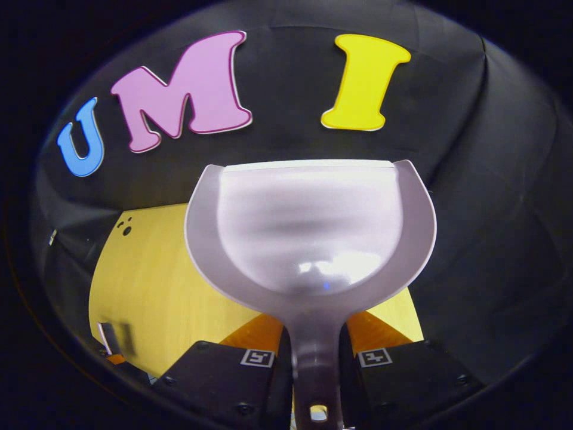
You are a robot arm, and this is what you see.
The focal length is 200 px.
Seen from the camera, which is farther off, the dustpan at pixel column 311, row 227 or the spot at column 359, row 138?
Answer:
spot at column 359, row 138
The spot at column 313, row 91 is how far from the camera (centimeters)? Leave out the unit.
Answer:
28.6
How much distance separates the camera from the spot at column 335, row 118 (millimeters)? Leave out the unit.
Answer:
340
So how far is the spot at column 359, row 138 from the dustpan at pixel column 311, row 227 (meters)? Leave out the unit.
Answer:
0.339
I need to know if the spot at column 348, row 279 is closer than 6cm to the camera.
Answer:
nope
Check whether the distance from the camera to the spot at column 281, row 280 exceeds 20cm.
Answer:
nope
